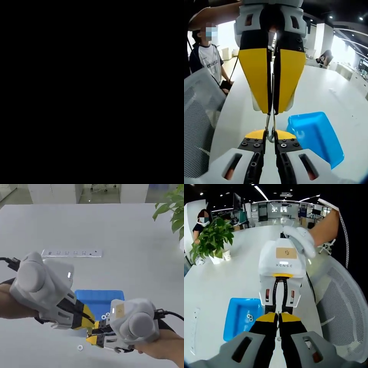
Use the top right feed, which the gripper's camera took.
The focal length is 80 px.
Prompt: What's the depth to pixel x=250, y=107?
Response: Roughly 0.270 m from the viewpoint.

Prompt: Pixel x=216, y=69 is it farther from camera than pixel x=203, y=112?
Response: Yes.

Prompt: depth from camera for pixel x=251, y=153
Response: Roughly 0.050 m from the viewpoint.

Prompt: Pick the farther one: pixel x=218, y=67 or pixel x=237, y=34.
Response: The farther one is pixel x=218, y=67.

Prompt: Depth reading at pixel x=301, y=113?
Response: Roughly 0.272 m from the viewpoint.

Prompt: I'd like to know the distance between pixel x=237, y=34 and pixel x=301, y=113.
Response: About 0.282 m apart.

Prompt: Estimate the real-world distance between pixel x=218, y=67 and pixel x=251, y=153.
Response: Roughly 0.859 m.

